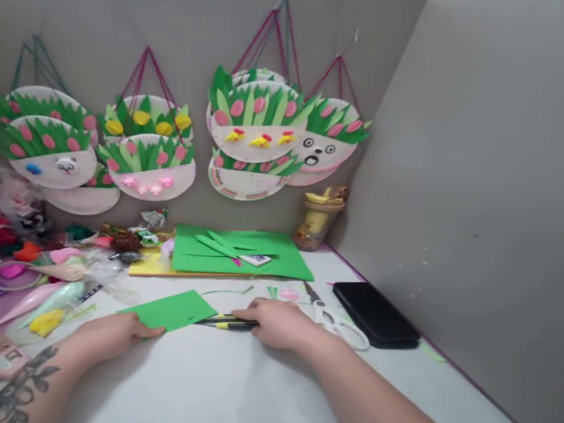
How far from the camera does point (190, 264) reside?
0.560m

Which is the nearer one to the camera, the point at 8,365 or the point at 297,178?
the point at 8,365

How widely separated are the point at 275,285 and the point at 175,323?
0.223m

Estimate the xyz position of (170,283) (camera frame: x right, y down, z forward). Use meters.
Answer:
(-0.207, 0.181, 0.508)

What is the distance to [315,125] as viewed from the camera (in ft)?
2.113

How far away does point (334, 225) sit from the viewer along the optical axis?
2.531 ft

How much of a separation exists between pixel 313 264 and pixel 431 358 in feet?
0.992

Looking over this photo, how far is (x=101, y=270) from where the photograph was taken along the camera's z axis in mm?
434

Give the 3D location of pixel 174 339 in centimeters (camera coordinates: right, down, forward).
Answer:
(-15.3, 25.0, 37.9)

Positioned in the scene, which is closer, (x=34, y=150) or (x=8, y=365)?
(x=8, y=365)

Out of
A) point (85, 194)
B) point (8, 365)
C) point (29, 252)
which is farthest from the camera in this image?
point (85, 194)

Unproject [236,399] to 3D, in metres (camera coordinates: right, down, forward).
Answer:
(-0.047, 0.292, 0.303)

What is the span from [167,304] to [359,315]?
12.87 inches

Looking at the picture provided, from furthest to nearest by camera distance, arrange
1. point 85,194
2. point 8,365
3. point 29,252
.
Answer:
point 85,194, point 29,252, point 8,365

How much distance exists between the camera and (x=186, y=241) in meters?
0.625

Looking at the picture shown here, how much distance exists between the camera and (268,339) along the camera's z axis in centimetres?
36.0

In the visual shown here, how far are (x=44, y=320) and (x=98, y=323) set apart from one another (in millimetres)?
111

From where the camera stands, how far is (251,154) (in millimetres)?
593

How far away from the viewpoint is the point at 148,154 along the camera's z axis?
55.0 cm

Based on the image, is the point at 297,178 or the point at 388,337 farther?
the point at 297,178

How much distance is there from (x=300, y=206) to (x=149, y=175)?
1.206 feet

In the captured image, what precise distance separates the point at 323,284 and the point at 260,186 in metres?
0.297

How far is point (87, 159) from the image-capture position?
1.657 ft
